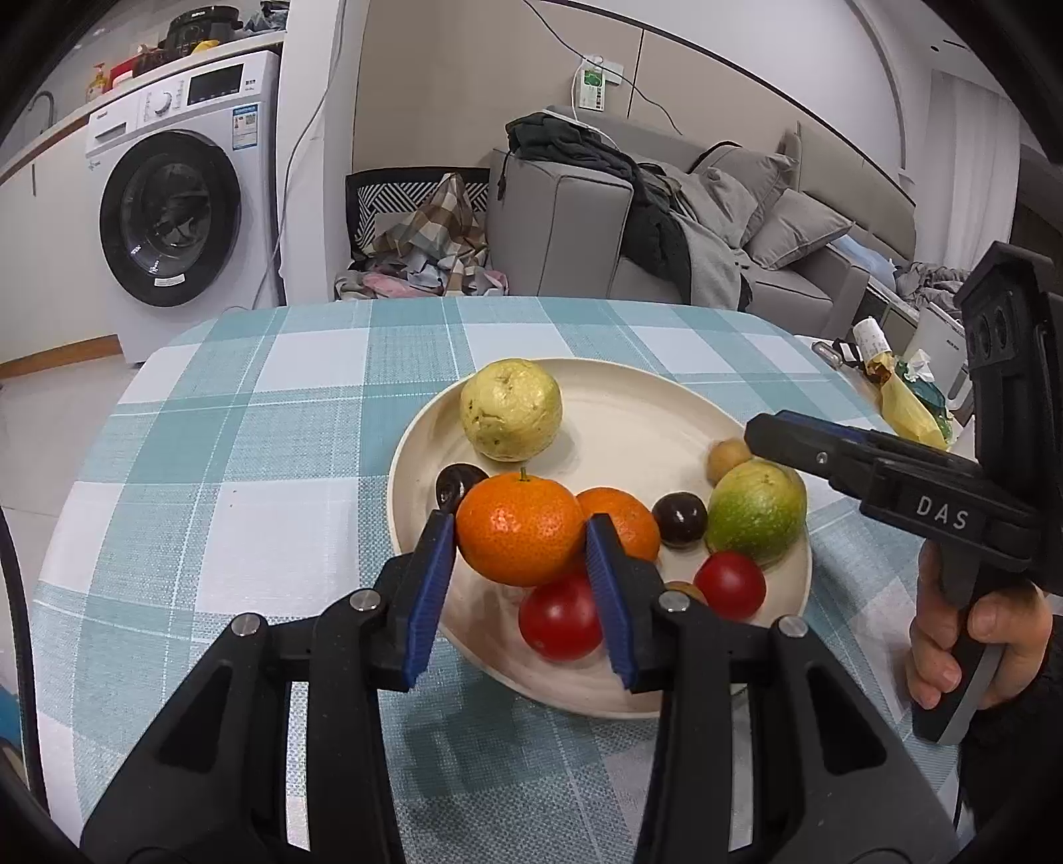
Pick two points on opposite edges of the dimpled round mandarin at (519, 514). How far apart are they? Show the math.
Real size ≈ 3.5 cm
Edges: (519, 472), (519, 586)
Size in the image = 586 − 472 = 114 px
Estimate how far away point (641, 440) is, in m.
0.237
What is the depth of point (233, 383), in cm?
22.7
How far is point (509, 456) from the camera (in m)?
0.188
